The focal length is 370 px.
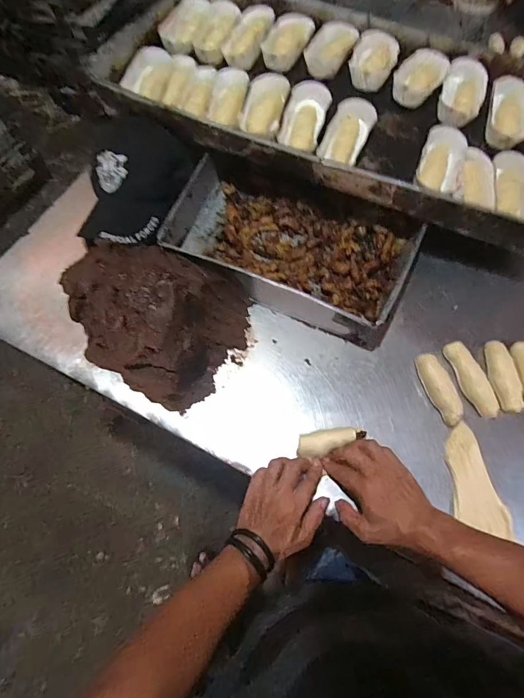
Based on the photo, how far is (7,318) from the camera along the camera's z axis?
565mm

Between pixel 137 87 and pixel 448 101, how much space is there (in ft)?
1.805

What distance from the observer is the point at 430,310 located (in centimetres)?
58.2

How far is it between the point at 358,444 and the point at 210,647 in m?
0.256

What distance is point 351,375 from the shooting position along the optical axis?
536 millimetres

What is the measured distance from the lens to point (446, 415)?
0.506 metres

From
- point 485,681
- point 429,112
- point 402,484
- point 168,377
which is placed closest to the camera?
point 485,681

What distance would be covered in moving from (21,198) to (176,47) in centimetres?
124.3

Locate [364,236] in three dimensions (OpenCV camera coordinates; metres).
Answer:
(0.174, -0.191, 0.618)

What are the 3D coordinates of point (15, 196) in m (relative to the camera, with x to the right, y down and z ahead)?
(-1.053, -0.652, 1.557)

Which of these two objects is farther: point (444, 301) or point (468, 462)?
point (444, 301)

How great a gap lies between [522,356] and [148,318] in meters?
0.524

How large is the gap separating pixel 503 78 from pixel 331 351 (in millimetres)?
598

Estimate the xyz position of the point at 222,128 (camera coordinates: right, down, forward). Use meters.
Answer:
(-0.062, -0.342, 0.566)

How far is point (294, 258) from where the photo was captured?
59.4 centimetres

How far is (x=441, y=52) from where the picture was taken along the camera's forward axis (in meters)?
0.668

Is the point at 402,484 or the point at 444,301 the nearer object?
the point at 402,484

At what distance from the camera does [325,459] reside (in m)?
0.479

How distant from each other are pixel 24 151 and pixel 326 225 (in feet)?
5.117

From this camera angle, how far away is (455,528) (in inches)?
15.35

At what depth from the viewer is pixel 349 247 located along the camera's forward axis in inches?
23.78

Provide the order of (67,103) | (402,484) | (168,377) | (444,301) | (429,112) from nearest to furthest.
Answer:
(402,484)
(168,377)
(444,301)
(429,112)
(67,103)

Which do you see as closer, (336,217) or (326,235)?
(326,235)
